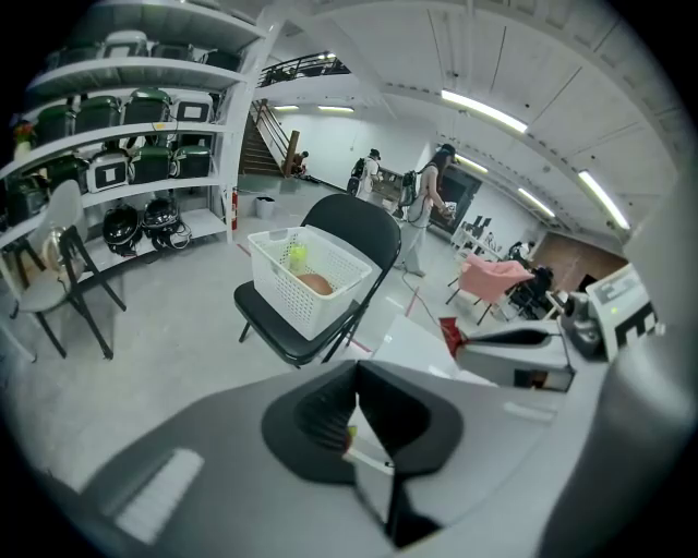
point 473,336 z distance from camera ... 15.0 cm
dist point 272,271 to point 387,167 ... 446.5 cm
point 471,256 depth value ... 192.2 cm
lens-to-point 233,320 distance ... 82.3 cm
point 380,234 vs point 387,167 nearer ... Point 380,234
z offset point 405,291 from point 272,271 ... 129.9 cm
